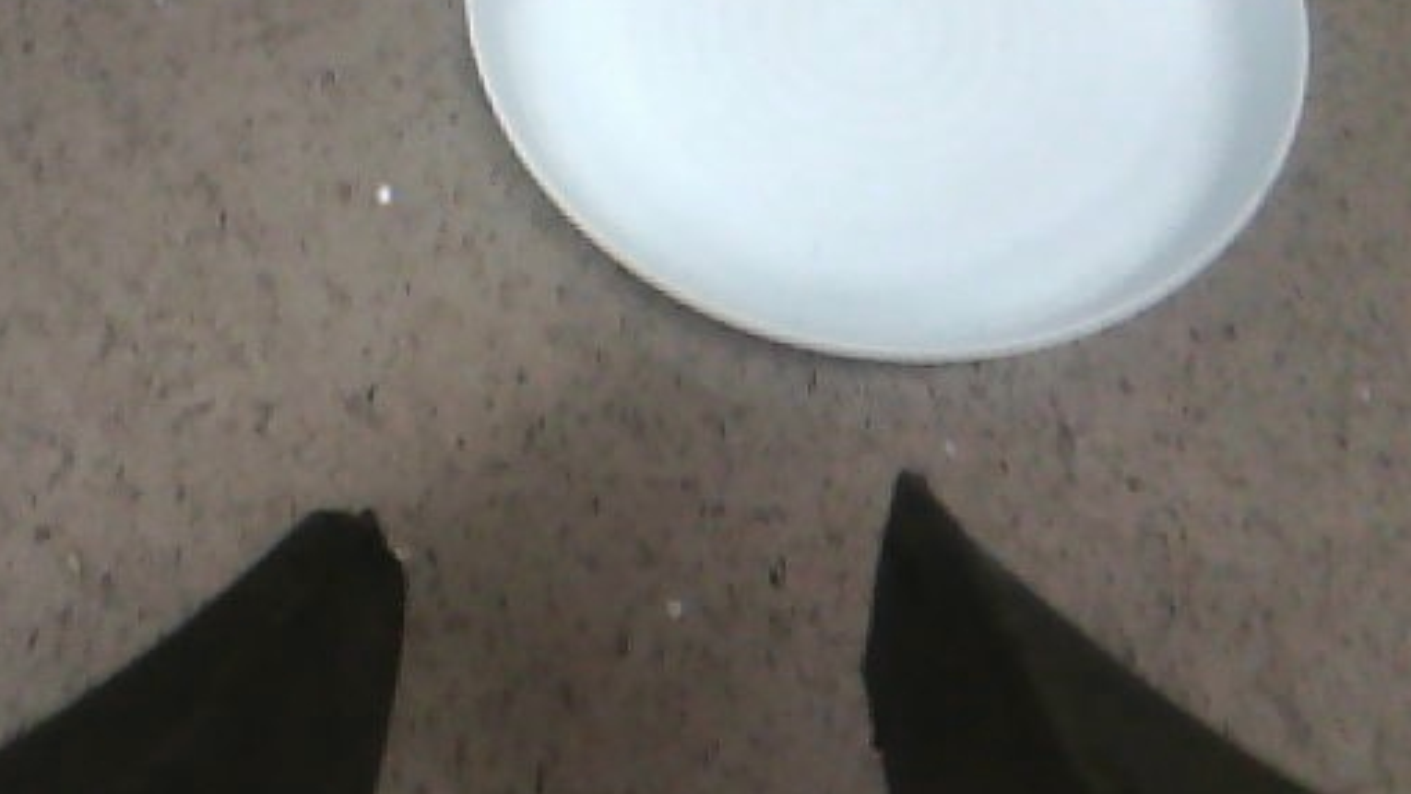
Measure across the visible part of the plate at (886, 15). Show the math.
True size ≈ 18.2 cm
Opposite edges: (471, 29), (1304, 29)
Size in the image = 1304 - 471 = 833 px
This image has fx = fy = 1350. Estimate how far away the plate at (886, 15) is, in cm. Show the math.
Depth = focal length * true size / size in the image = 1350 * 18.2 / 833 = 29.5 cm
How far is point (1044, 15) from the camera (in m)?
0.316
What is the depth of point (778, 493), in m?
0.272
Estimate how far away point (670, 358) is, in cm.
28.2
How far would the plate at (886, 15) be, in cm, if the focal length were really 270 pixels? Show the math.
Depth = focal length * true size / size in the image = 270 * 18.2 / 833 = 5.9 cm
